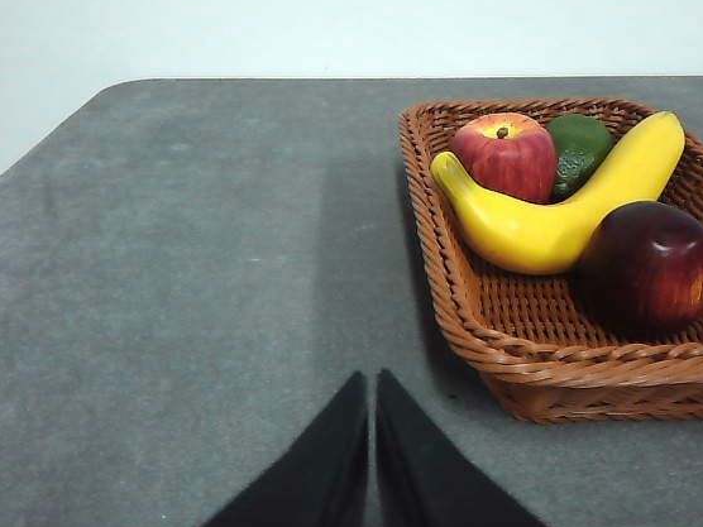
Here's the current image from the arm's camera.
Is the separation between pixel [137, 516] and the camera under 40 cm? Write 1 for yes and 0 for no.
1
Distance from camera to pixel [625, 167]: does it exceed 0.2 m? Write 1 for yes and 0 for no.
1
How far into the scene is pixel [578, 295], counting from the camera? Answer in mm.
317 mm.
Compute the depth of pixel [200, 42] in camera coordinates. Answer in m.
0.663 m.
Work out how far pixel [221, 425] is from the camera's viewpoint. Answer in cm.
26.0 cm.
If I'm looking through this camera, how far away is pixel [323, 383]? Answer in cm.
28.0 cm.
